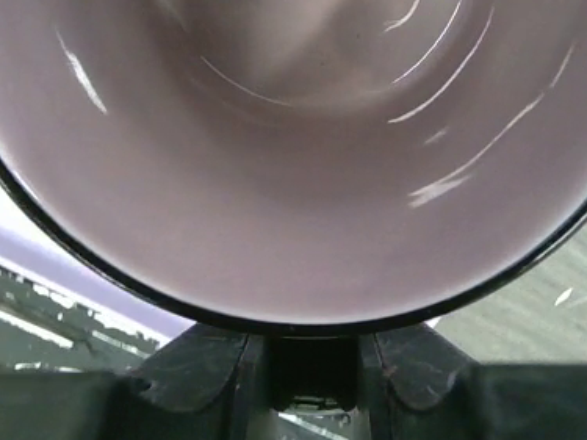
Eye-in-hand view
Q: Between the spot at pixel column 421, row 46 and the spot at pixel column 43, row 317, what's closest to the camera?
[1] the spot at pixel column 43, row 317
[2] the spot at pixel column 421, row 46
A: 2
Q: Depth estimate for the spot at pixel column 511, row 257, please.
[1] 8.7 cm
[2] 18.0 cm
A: 1
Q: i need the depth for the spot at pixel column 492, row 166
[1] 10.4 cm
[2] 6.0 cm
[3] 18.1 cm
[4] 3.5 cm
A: 1
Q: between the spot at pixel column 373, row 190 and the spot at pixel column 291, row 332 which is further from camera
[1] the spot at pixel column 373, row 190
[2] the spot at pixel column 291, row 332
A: 1
